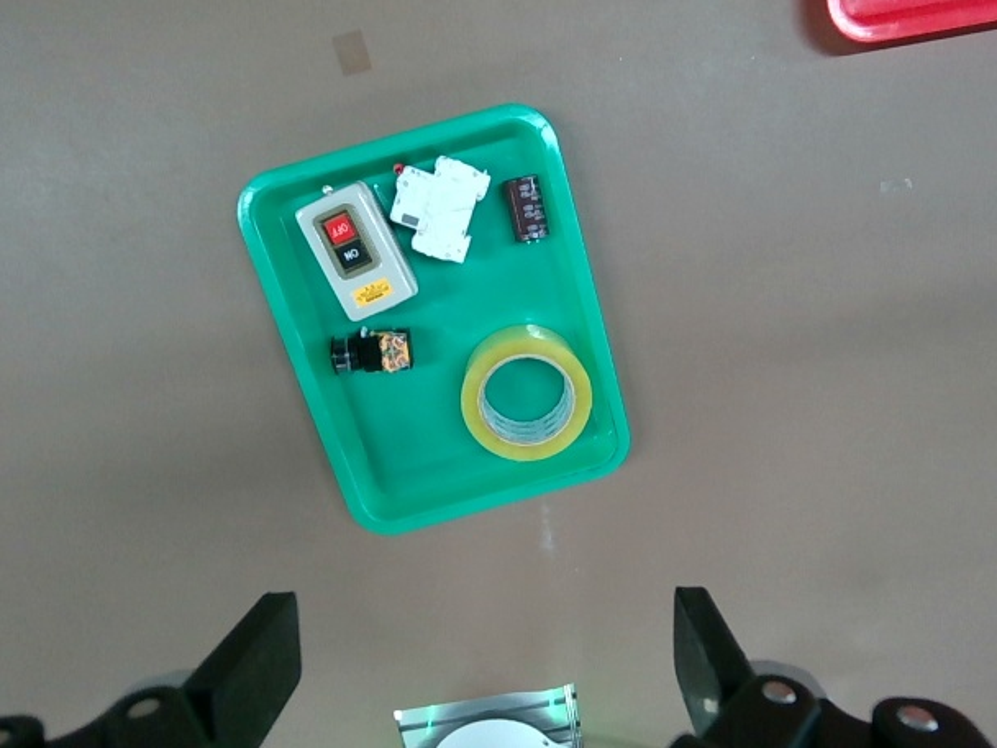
<question>How far am I from the green tray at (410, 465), measured at the fingertips? Use a full sentence.</question>
<answer>The green tray is located 44.8 cm from the end effector's fingertips.</answer>
<question>How far would the fingers have to move in a straight line to touch the tape at (518, 440)? Use a full sentence.</question>
<answer>From the end effector fingertips to the tape at (518, 440) it is 39.2 cm.</answer>
